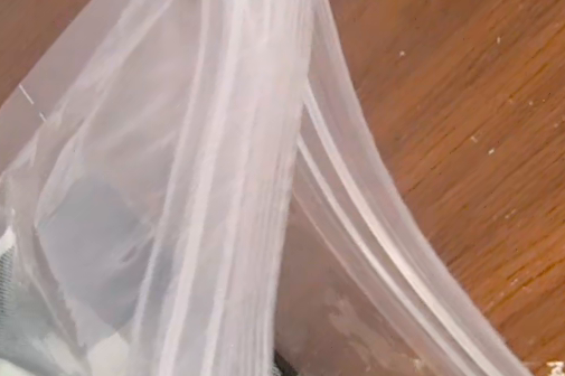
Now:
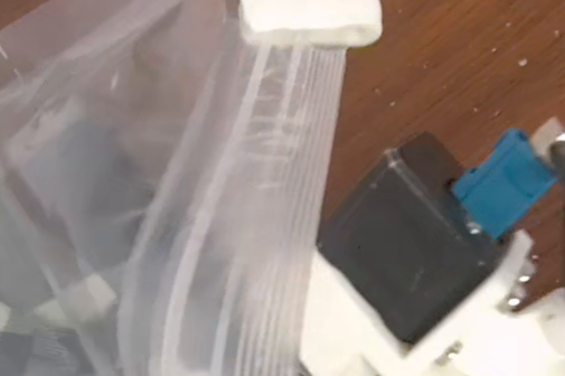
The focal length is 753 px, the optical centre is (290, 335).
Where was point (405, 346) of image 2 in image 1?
moved
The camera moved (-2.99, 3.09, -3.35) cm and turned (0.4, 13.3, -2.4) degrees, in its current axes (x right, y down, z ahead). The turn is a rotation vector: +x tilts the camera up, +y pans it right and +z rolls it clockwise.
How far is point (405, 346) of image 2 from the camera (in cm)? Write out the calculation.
In image 1: it moved, so can't triangulate
Depth by eye ≈ 14.5 cm
